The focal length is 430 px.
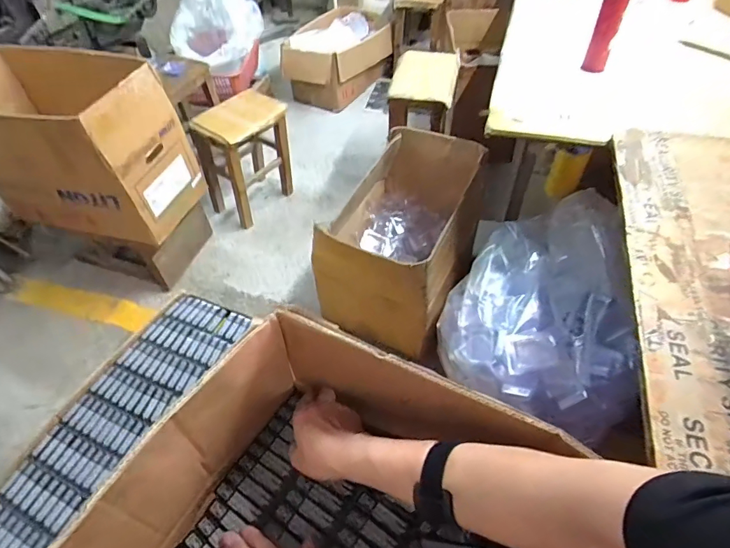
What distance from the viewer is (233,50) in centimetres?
209.2

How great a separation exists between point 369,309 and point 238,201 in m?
0.845

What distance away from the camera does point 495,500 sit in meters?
0.316

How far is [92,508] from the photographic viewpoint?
0.343 metres

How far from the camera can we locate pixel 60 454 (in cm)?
85.3

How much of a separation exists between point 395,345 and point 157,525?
3.623 ft

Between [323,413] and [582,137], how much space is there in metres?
1.088

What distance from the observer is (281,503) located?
503 mm

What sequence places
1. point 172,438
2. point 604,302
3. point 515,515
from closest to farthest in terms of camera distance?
point 515,515
point 172,438
point 604,302

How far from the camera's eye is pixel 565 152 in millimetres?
1815

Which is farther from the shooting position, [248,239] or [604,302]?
[248,239]

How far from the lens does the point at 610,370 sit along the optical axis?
1.014 metres

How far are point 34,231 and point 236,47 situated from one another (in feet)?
4.119

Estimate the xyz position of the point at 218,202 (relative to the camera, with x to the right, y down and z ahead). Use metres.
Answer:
(-0.691, -0.336, 2.042)

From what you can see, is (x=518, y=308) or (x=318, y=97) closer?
(x=518, y=308)

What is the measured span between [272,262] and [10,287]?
3.620ft

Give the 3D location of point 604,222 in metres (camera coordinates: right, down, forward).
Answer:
(0.628, -0.135, 1.133)

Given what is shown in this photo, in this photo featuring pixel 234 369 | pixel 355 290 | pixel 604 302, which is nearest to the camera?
pixel 234 369

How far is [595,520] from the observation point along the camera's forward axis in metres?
0.271

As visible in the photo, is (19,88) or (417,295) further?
(19,88)

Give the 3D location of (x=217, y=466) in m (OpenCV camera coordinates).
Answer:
(-0.172, 0.224, 0.504)

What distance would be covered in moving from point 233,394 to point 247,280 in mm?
1403

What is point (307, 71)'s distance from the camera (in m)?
2.563
